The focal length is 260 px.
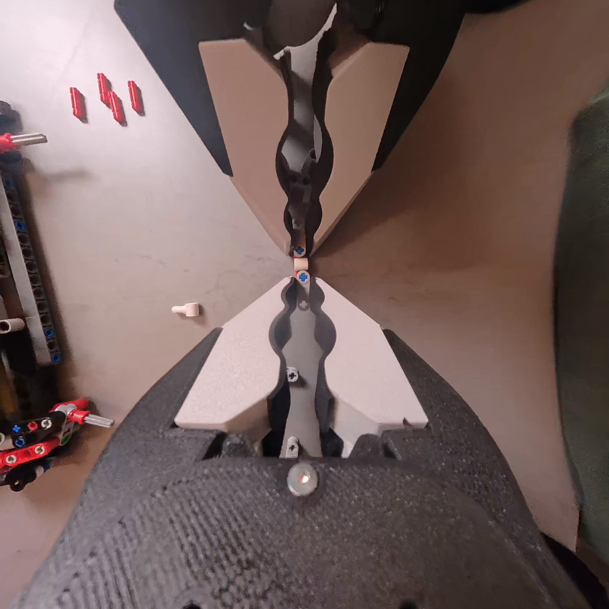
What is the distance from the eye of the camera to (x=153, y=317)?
16.6cm

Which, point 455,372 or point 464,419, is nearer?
point 464,419

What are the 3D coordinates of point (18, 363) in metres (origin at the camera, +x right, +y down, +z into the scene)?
(-0.170, 0.035, 0.152)

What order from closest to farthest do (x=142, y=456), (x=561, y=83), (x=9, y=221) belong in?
(x=142, y=456) < (x=9, y=221) < (x=561, y=83)

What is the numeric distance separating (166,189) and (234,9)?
0.114m

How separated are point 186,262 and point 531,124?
0.243 m

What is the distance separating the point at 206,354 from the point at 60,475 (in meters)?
0.186

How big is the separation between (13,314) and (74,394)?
2.40 inches

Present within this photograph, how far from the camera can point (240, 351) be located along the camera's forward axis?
0.279 ft

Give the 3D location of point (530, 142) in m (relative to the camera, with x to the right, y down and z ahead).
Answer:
(0.149, -0.107, 0.169)

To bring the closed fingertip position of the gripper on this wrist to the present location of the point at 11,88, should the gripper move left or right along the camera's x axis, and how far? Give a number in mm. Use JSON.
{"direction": "left", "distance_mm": 171}

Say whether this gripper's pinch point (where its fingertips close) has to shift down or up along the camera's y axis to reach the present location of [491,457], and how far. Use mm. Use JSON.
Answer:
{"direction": "down", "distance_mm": 49}

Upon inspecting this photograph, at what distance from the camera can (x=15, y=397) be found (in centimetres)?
14.7

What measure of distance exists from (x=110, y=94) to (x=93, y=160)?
3.9 cm

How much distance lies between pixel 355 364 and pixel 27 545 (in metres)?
0.268

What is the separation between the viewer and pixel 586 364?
0.547 feet

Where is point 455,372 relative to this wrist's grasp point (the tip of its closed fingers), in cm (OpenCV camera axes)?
(10.7, 6.3, 2.9)

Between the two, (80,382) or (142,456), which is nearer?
(142,456)

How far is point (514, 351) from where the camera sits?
0.598ft

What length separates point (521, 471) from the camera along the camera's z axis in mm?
191

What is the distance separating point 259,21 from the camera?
0.070 metres

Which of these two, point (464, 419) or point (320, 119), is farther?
point (320, 119)

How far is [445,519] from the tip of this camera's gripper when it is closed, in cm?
12.2

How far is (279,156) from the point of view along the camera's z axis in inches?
4.21

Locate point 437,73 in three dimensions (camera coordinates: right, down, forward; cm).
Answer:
(4.5, -7.8, 8.6)

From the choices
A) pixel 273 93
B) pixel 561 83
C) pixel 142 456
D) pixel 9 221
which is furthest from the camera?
pixel 561 83

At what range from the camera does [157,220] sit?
0.161 m
